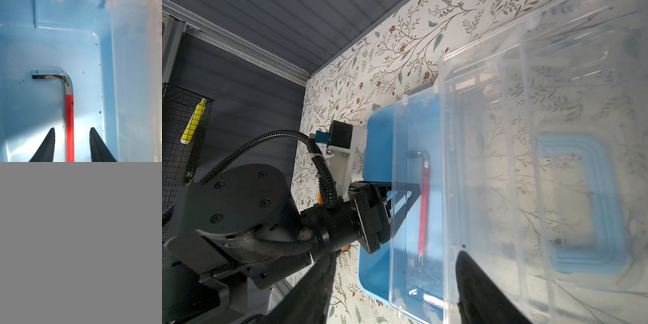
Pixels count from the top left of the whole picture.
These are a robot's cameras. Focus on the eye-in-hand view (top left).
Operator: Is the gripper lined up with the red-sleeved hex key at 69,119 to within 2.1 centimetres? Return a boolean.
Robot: True
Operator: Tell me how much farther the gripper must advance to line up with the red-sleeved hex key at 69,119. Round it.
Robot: 3 centimetres
